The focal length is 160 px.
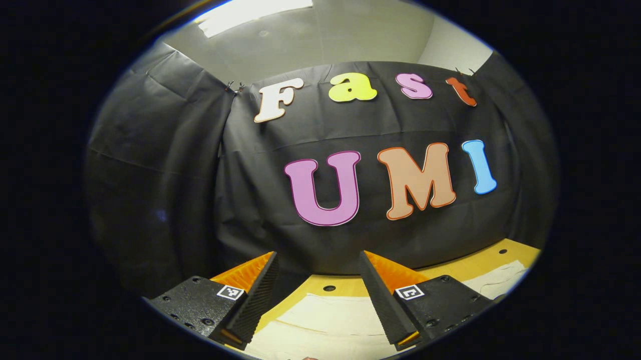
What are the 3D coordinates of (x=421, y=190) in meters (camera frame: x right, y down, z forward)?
(0.395, 0.032, 0.539)

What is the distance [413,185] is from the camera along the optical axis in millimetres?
547

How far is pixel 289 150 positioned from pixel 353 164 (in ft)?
0.921

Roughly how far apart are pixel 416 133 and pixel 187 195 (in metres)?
1.046

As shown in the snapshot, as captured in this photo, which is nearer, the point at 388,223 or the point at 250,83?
the point at 388,223

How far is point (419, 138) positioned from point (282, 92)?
750 mm

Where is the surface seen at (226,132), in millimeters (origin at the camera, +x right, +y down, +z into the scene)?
(-535, -327, 753)

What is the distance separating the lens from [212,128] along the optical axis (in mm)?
688

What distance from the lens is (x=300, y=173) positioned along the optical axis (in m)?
0.635

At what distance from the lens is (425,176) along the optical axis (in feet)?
1.765

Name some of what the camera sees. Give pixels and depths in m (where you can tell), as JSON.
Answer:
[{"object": "trousers", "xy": [325, 320]}, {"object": "table", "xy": [345, 287], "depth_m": 0.531}]

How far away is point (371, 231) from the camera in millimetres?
575

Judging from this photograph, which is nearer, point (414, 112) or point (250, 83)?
point (414, 112)

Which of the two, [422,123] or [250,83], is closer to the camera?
[422,123]

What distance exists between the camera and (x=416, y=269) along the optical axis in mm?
530

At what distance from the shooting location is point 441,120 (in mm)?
529

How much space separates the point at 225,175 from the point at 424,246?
100.9cm

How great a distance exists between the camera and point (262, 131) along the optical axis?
0.710 m
